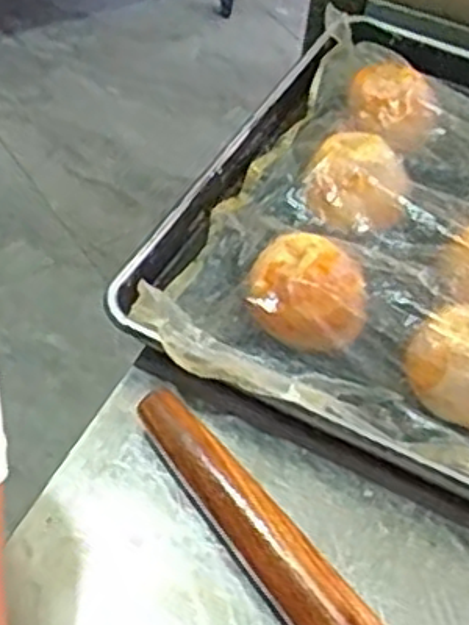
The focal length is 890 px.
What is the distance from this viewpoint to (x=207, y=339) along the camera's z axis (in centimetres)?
50.8

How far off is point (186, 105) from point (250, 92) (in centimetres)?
13.8

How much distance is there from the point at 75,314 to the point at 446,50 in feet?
3.073

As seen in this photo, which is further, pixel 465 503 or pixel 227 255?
pixel 227 255

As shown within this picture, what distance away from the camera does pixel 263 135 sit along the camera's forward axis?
2.238ft

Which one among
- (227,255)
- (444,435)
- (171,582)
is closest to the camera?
(171,582)

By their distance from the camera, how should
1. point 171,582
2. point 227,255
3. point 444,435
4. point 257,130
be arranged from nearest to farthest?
point 171,582 → point 444,435 → point 227,255 → point 257,130

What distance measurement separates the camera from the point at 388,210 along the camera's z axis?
1.936ft

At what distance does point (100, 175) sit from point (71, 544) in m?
1.313

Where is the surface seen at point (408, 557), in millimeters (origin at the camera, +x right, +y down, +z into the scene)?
(94, 133, 479)

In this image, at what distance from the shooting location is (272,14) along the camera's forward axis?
200.4 cm

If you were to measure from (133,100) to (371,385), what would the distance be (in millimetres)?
1505

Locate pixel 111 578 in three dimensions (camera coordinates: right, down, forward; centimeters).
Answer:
(-6.4, 13.8, 45.7)

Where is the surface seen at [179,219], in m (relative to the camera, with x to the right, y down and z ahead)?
(-0.037, -0.062, 0.592)

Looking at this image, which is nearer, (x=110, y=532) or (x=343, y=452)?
(x=110, y=532)

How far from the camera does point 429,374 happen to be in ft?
1.698

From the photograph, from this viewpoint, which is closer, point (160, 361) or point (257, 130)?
point (160, 361)

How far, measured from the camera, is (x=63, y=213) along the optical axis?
5.173 ft

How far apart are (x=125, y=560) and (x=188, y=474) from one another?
55mm

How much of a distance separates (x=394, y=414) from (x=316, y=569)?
0.126 meters

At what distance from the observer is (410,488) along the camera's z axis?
504mm

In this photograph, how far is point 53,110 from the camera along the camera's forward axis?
1.829 metres

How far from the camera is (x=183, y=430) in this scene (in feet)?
1.576
